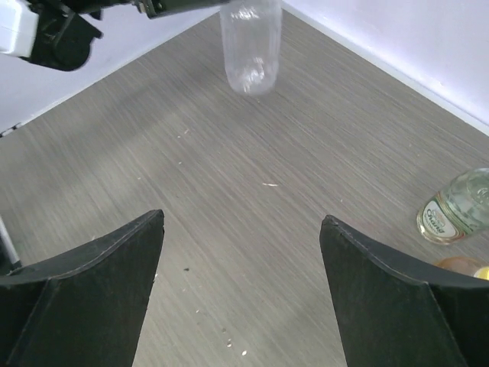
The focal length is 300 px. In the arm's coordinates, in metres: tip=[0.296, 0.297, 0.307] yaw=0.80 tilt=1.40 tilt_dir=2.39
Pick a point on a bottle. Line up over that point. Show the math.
Bottle: at (250, 22)
Spot straight below the gripper: (260, 304)
Gap right in the image: about 0.003 m
Gap up in the image: about 0.237 m
Image right, in the arm's axes = (cos(yaw), sin(yaw)) = (cos(0.80), sin(0.80)) = (0.697, 0.717)
Image up, in the arm's axes = (-sin(yaw), cos(yaw)) = (-0.717, 0.697)
Move = gap right * image right + gap up * image up = 0.003 * (0.697, 0.717) + 0.237 * (-0.717, 0.697) = (-0.168, 0.167) m
Goal = tip + move = (0.296, 0.297) + (-0.168, 0.167) = (0.128, 0.464) m
Length of the move = sqrt((-0.168)^2 + 0.167^2) = 0.237 m
Lined up before the move (within 0.02 m)? 0.237 >= 0.02, so no
